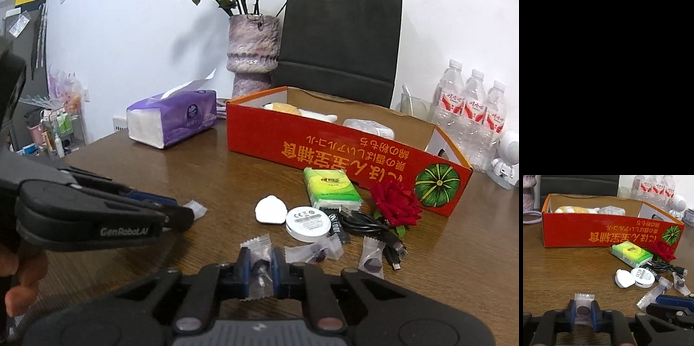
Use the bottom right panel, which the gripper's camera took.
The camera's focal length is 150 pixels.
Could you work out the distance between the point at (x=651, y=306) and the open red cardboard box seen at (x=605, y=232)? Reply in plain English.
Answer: The distance of the point at (x=651, y=306) from the open red cardboard box seen at (x=605, y=232) is about 0.173 meters.
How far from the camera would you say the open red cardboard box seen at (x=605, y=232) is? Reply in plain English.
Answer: Along the camera's viewing axis, the open red cardboard box seen at (x=605, y=232) is 0.287 meters out.
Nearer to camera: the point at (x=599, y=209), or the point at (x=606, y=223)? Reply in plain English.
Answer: Comparing the point at (x=599, y=209) with the point at (x=606, y=223), the nearer to the camera is the point at (x=606, y=223).
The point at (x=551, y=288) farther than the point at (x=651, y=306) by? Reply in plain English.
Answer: The camera's distance to the point at (x=551, y=288) is greater than its distance to the point at (x=651, y=306) by 0.028 meters.
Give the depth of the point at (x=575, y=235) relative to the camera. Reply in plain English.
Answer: The point at (x=575, y=235) lies at roughly 0.272 meters from the camera.
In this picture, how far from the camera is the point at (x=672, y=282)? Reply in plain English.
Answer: The point at (x=672, y=282) appears at a camera distance of 0.244 meters.
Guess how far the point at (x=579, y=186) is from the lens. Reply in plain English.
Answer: Measured from the camera, the point at (x=579, y=186) is 0.434 meters away.
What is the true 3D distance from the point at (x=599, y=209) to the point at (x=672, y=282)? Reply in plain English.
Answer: A straight line from the point at (x=599, y=209) to the point at (x=672, y=282) would be 0.248 meters long.
